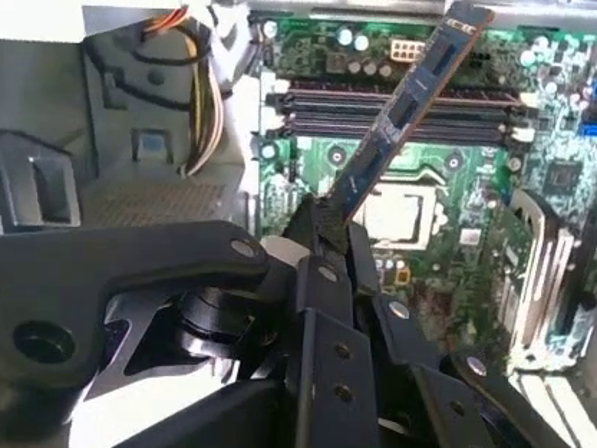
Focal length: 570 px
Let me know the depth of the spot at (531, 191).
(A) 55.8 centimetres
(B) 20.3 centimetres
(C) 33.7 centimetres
(C)
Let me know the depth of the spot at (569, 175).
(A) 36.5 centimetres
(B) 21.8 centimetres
(A)
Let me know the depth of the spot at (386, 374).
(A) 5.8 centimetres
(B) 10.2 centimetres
(B)
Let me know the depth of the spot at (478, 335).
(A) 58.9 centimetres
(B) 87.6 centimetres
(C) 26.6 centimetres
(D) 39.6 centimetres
(D)
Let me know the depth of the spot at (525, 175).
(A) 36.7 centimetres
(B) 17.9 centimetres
(A)
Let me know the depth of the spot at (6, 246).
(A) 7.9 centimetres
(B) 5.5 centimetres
(A)
